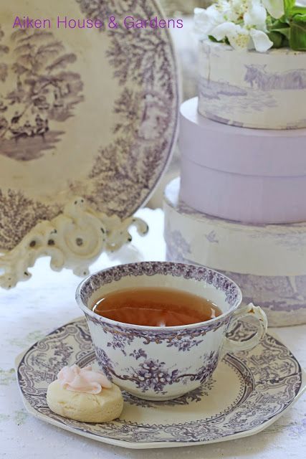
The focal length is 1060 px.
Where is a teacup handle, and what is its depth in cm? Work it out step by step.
Pixel: (252, 340)
Edge pixels: (221, 356), (261, 308)
Apparent size = √((261 − 221)² + (356 − 308)²) = 62 px
Physical size ≈ 3.8 cm
Distance from the camera = focal length × physical size / apparent size = 1060 × 3.8 / 62 = 65.0 cm
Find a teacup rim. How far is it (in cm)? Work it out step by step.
Pixel: (157, 328)
Edge pixels: (77, 302), (241, 300)
Apparent size = √((241 − 77)² + (302 − 300)²) = 164 px
Physical size ≈ 9.6 cm
Distance from the camera = focal length × physical size / apparent size = 1060 × 9.6 / 164 = 62.0 cm
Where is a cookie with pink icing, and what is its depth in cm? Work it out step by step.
Pixel: (84, 395)
Edge pixels: (49, 386), (122, 405)
Apparent size = √((122 − 49)² + (405 − 386)²) = 75 px
Physical size ≈ 4.3 cm
Distance from the camera = focal length × physical size / apparent size = 1060 × 4.3 / 75 = 60.8 cm
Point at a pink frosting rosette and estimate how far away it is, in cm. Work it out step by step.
Pixel: (83, 379)
Edge pixels: (57, 375), (111, 384)
Apparent size = √((111 − 57)² + (384 − 375)²) = 55 px
Physical size ≈ 3.1 cm
Distance from the camera = focal length × physical size / apparent size = 1060 × 3.1 / 55 = 59.7 cm
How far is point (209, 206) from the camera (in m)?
0.735
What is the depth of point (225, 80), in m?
0.708
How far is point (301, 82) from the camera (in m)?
0.698
